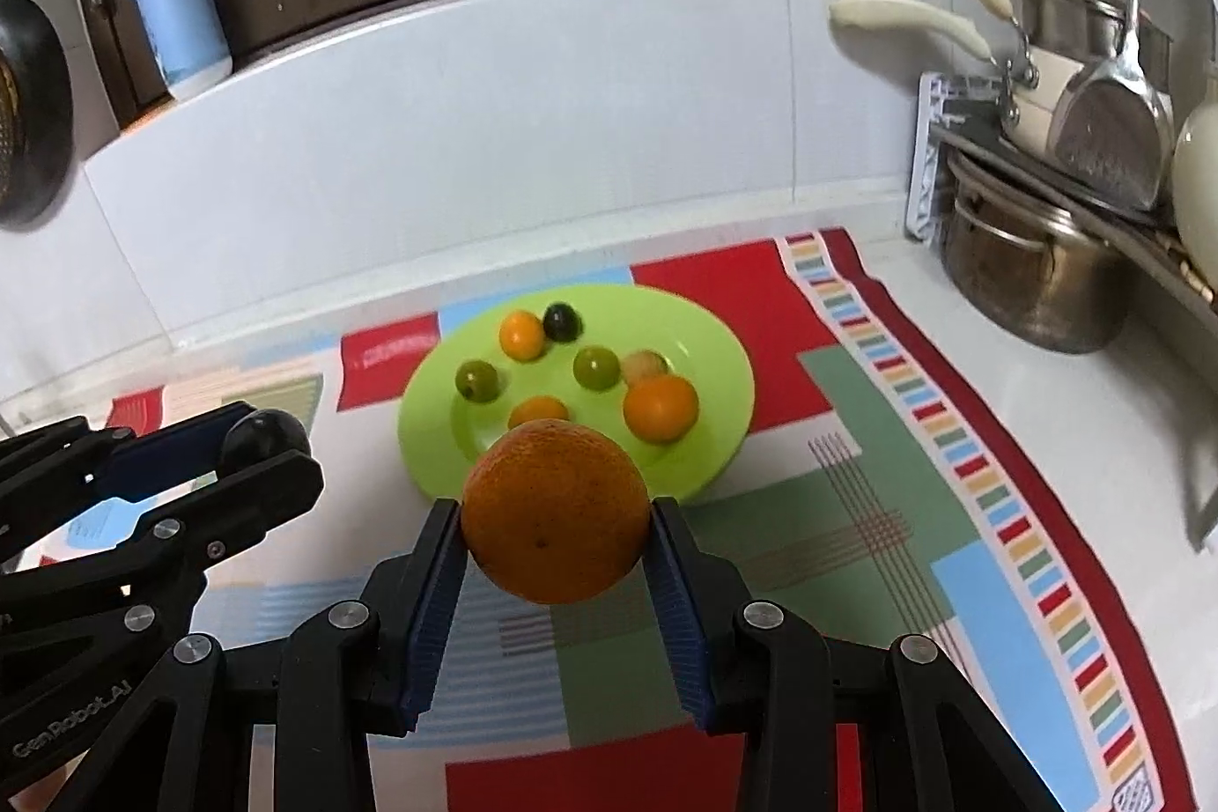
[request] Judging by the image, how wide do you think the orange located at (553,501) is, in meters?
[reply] 0.038 m
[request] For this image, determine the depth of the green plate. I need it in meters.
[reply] 0.331 m
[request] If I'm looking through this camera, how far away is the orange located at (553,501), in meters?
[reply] 0.100 m
